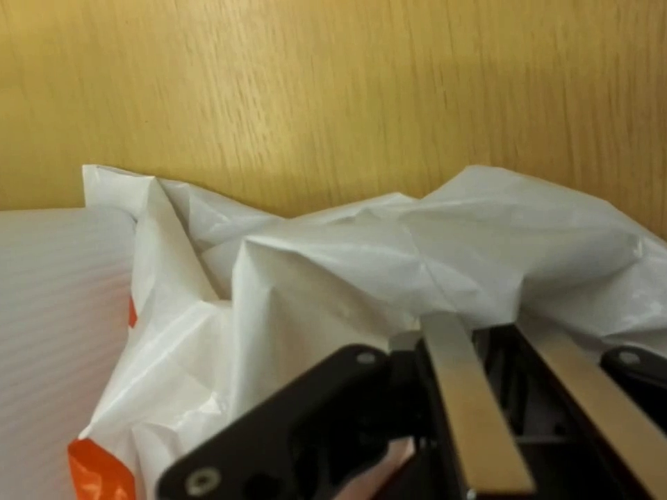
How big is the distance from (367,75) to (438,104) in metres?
0.03

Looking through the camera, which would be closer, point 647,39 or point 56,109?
point 647,39

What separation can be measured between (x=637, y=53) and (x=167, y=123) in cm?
20.9

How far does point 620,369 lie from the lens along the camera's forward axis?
10.1 cm

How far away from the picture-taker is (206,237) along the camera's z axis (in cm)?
25.3

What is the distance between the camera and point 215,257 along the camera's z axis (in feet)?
0.81

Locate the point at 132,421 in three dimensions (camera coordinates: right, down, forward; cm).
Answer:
(-8.3, 7.1, 21.7)

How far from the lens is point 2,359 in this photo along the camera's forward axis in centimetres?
20.8

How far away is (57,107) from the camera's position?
297 millimetres

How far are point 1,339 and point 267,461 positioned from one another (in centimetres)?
17.2

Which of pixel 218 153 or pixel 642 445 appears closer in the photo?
pixel 642 445

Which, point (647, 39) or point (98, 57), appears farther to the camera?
point (98, 57)

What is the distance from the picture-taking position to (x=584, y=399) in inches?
3.46

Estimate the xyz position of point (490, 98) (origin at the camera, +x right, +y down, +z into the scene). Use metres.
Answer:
(0.058, -0.057, 0.187)

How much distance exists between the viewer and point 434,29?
19.0cm

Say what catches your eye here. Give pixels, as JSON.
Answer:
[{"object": "crumpled white plastic bag", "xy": [351, 230]}]

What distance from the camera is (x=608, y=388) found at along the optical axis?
0.297ft

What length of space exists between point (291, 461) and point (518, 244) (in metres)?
0.09
